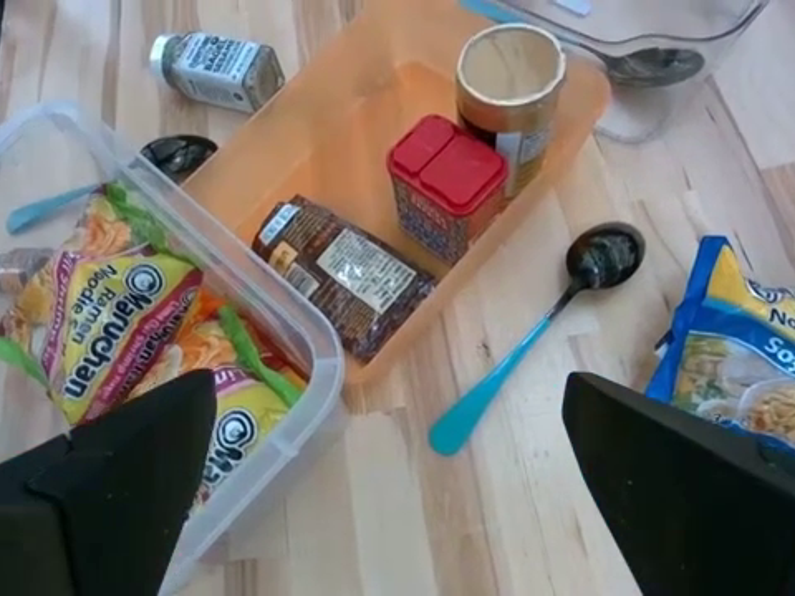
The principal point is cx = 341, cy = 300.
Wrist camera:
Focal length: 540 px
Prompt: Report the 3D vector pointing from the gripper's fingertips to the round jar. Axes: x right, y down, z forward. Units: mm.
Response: (85, -143, 190)

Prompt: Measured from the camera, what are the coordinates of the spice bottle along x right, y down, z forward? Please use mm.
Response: (-101, -191, 441)

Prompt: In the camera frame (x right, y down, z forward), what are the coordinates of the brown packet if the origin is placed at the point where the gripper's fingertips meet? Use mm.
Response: (-7, -37, 276)

